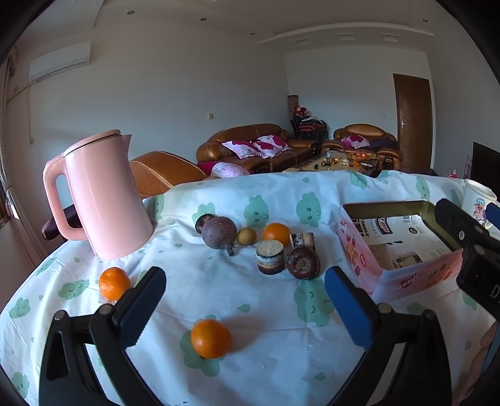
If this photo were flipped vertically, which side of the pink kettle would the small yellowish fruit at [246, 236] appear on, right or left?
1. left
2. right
2
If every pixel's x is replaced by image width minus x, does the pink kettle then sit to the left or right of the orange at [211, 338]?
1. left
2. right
2
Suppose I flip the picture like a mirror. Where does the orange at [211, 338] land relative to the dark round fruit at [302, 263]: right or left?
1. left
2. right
2
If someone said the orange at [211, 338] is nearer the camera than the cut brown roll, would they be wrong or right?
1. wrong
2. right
2
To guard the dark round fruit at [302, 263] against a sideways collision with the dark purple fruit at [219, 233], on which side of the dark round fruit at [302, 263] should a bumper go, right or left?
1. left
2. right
1
